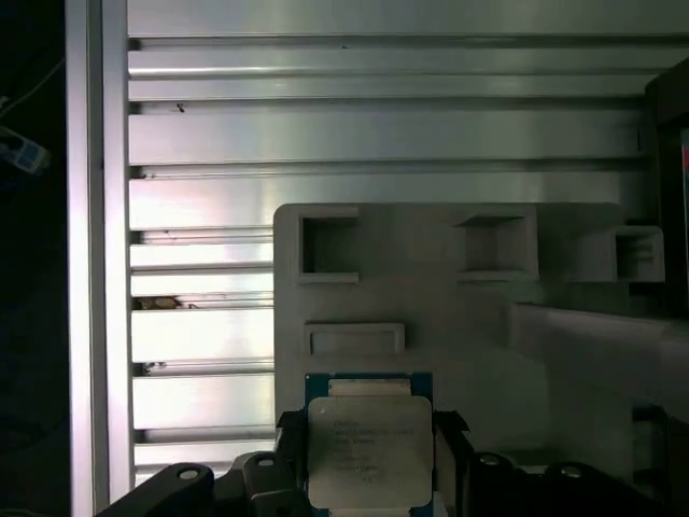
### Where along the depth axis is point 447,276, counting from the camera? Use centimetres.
Approximately 25.6 centimetres.

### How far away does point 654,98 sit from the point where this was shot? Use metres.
It's 0.255 metres away.

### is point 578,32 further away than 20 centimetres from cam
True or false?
True

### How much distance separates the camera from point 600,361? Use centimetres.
About 17.0 centimetres.

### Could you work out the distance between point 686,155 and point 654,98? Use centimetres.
About 3.9 centimetres apart.

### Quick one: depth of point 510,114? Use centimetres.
Maybe 26.7 centimetres.

